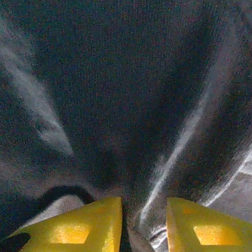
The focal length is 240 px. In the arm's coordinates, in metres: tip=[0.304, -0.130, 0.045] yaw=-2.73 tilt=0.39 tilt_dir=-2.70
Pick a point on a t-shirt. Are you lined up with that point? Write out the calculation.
T-shirt: at (128, 84)
Where the gripper would land: (132, 186)
Offset right in the picture ≈ 0.003 m
Offset up in the picture ≈ 0.044 m
Picture right, in the arm's axes = (cos(yaw), sin(yaw)) = (cos(-2.73), sin(-2.73)) = (-0.916, -0.400)
Picture up, in the arm's axes = (-sin(yaw), cos(yaw)) = (0.400, -0.916)
Move = offset right × picture right + offset up × picture up = 0.003 × (-0.916, -0.400) + 0.044 × (0.400, -0.916) = (0.015, -0.042) m
Goal = tip + move = (0.304, -0.130) + (0.015, -0.042) = (0.319, -0.172) m
Distance to move = √(0.015² + (-0.042)²) = 0.045 m
Lined up (within 0.02 m)? 0.045 ≥ 0.02, so no
